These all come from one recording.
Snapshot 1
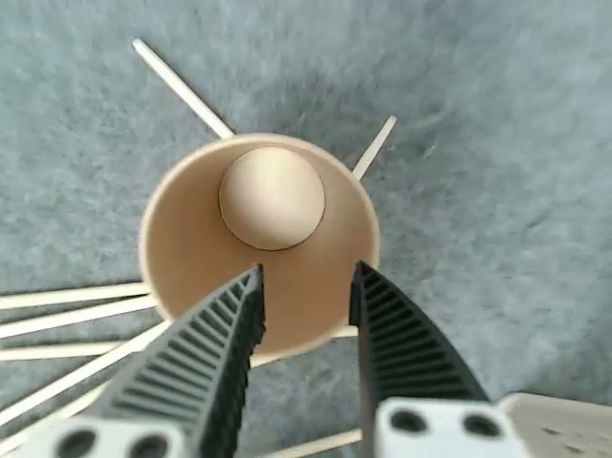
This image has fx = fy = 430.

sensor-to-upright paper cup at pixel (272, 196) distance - 20.6 centimeters
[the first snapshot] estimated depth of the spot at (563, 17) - 22.0 centimeters
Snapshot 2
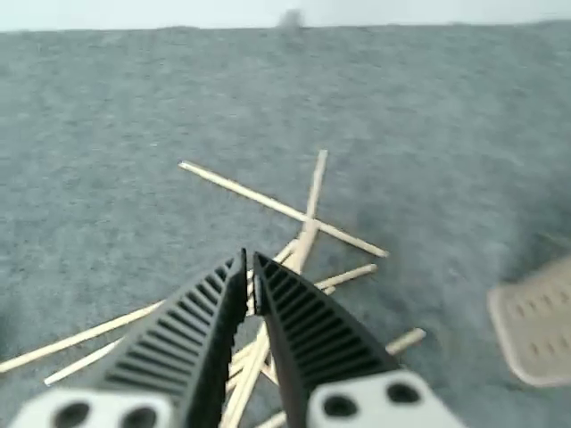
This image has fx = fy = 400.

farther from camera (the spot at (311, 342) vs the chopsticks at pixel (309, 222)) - The chopsticks at pixel (309, 222)
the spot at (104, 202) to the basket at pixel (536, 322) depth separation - 4.4 centimeters
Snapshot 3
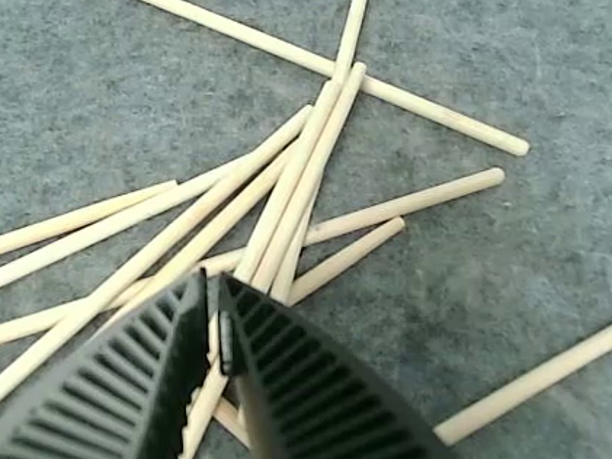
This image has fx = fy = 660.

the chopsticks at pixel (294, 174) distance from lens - 17.8 centimeters
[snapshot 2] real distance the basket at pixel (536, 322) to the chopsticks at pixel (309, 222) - 16.2 centimeters
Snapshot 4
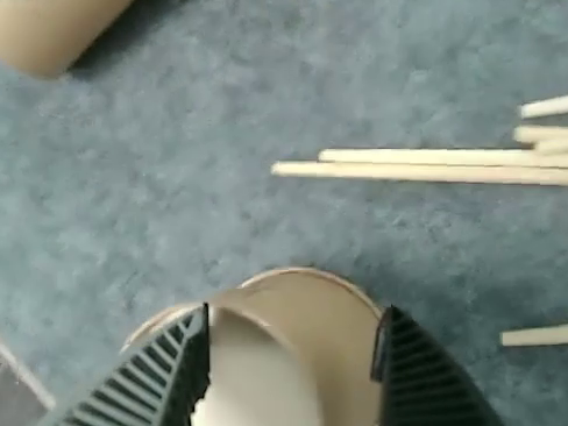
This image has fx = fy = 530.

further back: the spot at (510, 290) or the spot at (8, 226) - The spot at (8, 226)
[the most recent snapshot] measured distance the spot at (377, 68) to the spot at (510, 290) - 8.8 centimeters
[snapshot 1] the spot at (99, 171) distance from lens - 19.7 centimeters
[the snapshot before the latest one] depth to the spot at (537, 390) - 16.7 centimeters
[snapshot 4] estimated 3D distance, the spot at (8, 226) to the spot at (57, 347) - 6.1 centimeters
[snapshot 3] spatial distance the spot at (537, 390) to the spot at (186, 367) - 9.6 centimeters
